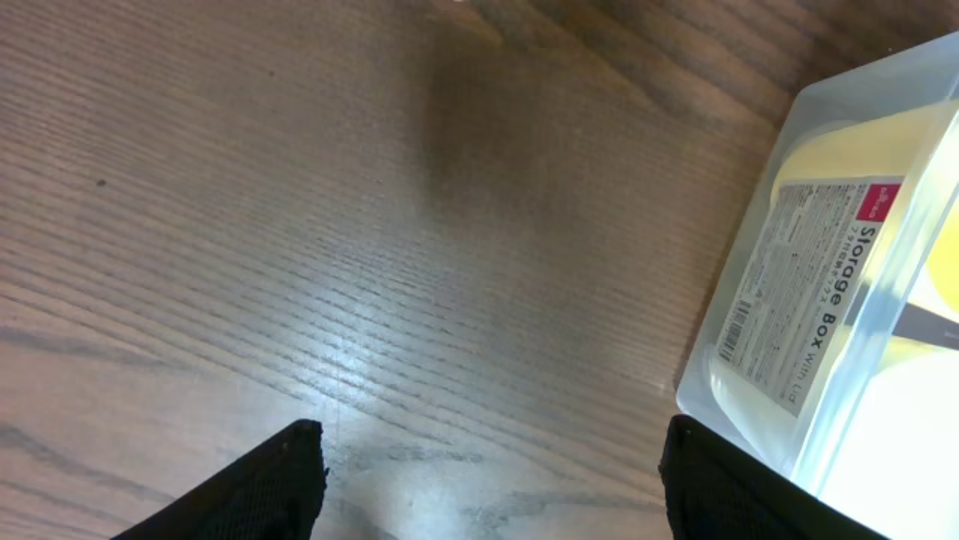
1. Looking at this frame, how far are the fingertips from the container @ (824, 357)? A rough figure will do. Spell it out.
Twelve centimetres
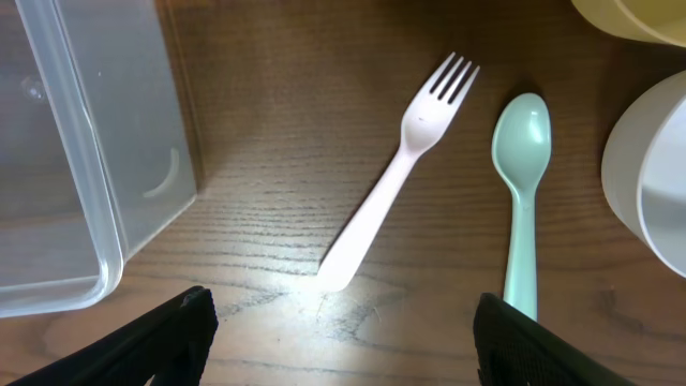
2. Looking at this frame, how far are the fingertips from the fork @ (432, 108)? A rough figure will do. Spell it out.
Fourteen centimetres
